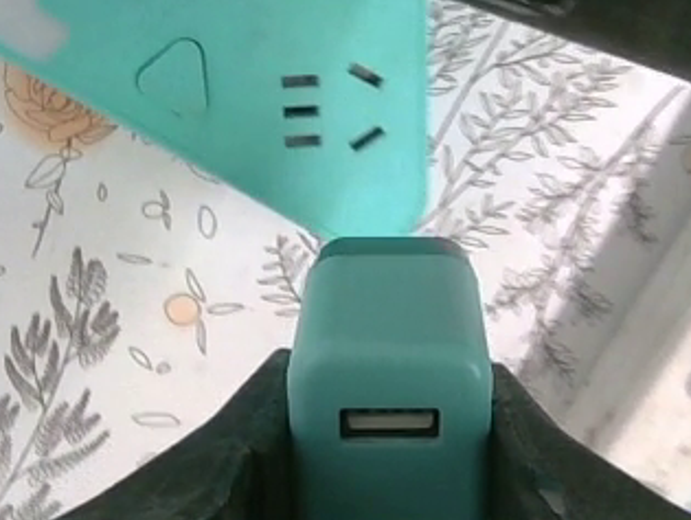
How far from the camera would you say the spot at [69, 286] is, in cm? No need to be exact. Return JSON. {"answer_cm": 23}
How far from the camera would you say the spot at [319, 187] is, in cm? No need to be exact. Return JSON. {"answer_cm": 19}
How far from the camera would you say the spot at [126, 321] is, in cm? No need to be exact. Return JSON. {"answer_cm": 24}
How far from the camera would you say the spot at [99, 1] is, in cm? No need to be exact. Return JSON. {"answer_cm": 17}
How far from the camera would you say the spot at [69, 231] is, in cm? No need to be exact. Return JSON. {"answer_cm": 23}
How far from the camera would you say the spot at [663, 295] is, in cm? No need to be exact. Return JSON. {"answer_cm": 22}
